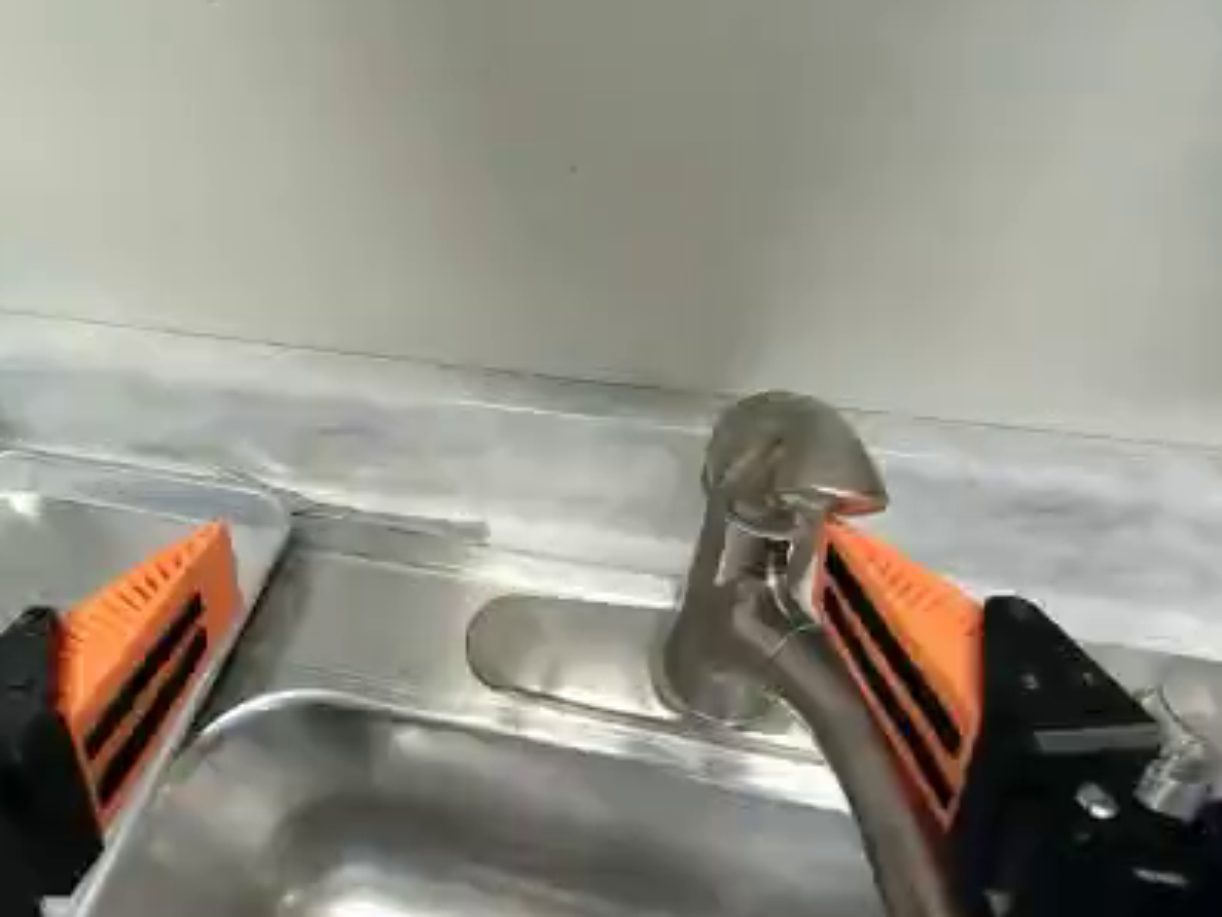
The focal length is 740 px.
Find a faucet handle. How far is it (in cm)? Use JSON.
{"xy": [788, 464], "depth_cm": 23.5}
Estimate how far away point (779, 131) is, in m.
0.288
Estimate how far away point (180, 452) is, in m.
0.482
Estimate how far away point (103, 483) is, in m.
0.482
